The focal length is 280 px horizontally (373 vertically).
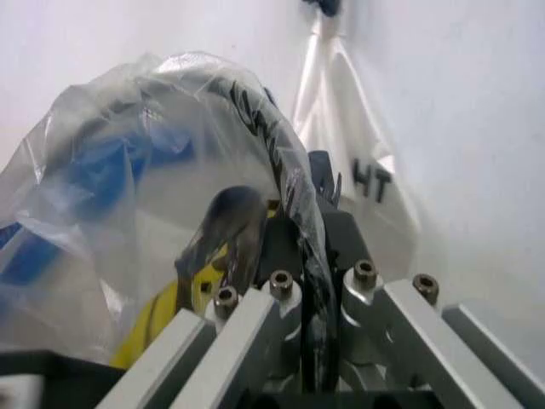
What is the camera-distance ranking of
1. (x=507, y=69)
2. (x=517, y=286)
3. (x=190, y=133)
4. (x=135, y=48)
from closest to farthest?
1. (x=190, y=133)
2. (x=507, y=69)
3. (x=517, y=286)
4. (x=135, y=48)

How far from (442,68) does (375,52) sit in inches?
2.86

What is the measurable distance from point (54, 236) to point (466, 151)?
0.395m

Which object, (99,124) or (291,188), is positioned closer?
(291,188)

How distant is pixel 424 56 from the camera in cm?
30.2

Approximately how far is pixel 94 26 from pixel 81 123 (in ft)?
1.177

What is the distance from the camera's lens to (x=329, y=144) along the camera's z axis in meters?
0.329

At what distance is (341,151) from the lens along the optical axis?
13.09 inches

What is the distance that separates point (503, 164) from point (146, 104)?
363 mm

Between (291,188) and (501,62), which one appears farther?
(501,62)

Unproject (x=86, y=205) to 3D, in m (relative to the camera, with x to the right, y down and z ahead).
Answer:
(-0.123, -0.001, 0.185)

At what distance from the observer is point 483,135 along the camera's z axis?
0.303 m

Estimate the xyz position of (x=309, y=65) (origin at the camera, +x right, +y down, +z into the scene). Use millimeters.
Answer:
(51, -132, 341)

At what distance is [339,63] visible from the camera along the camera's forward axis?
322mm

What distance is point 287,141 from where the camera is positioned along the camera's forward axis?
116mm

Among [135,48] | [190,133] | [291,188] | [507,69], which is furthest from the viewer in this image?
[135,48]

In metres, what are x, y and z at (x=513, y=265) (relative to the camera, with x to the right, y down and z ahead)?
(0.294, 0.052, 0.327)

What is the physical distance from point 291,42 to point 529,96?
25.8 cm

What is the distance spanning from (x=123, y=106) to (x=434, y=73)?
1.021 feet

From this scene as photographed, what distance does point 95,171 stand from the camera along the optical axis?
181mm

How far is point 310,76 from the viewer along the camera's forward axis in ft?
1.108

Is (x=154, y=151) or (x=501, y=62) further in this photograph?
(x=501, y=62)

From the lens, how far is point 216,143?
155mm
